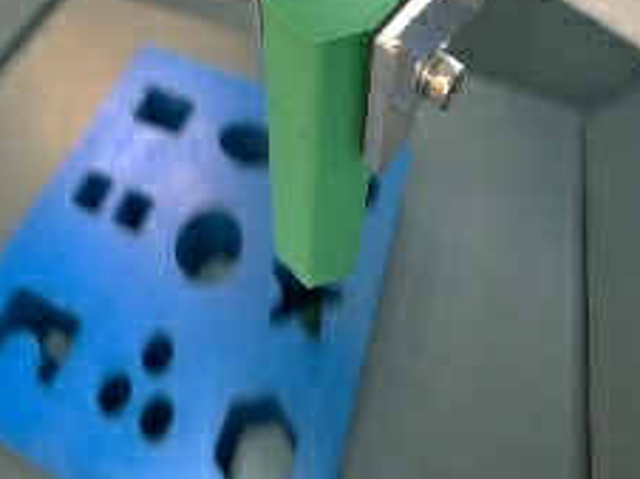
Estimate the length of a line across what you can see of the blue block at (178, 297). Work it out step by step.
Actual span ≈ 22.5 cm
Opposite edges: (27, 219), (354, 389)
Apparent span = sqrt((354 - 27)^2 + (389 - 219)^2) = 369 px
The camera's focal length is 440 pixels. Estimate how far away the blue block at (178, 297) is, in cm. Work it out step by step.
Distance from the camera = focal length * actual span / apparent span = 440 * 22.5 / 369 = 26.8 cm
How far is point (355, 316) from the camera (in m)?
0.262
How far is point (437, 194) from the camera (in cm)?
36.3
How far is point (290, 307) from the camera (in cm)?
30.1
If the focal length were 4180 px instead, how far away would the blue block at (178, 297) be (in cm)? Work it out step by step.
Distance from the camera = focal length * actual span / apparent span = 4180 * 22.5 / 369 = 254.9 cm
